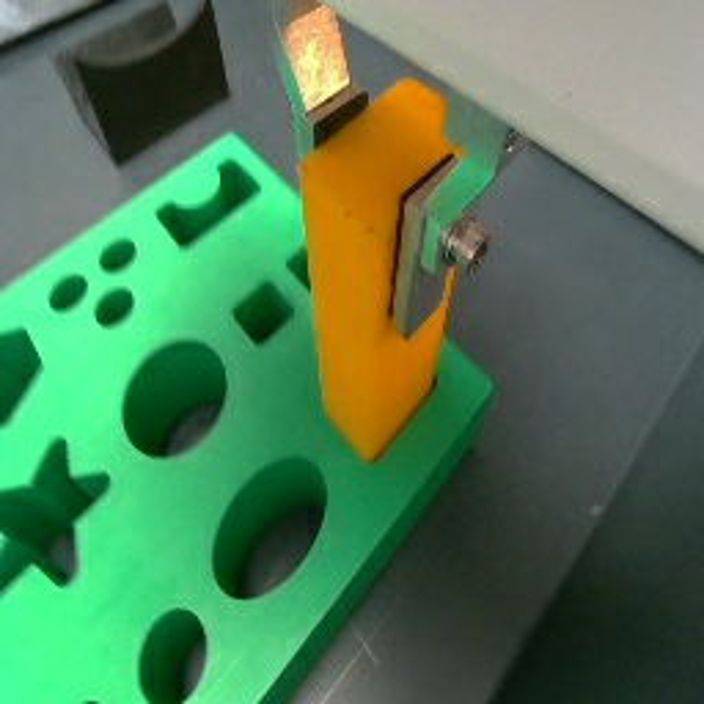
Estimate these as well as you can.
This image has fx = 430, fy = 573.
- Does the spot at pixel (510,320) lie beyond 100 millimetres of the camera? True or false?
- True
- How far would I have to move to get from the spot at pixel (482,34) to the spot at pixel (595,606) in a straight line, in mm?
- 191 millimetres
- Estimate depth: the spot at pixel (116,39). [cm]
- 41.6 centimetres
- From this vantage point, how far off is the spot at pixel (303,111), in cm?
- 12.5 centimetres
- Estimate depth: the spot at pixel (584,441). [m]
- 0.253 metres
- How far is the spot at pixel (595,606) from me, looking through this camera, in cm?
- 18.7 centimetres
